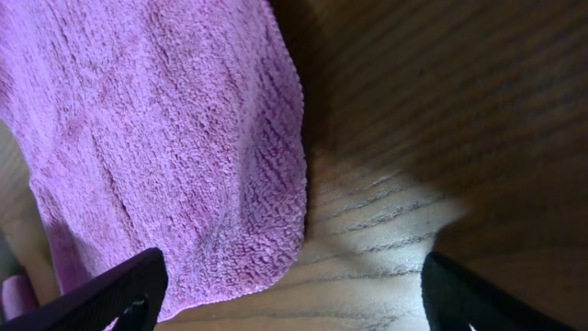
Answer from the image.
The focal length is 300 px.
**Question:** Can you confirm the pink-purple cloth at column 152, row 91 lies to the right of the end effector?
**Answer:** No

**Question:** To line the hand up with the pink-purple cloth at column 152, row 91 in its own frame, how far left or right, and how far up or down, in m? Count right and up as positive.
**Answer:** -0.076, 0.040

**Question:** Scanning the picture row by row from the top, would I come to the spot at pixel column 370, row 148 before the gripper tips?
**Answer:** Yes

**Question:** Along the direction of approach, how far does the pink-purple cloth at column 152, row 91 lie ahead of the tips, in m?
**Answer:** 0.090

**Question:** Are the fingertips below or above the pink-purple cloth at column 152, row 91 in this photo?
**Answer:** Below

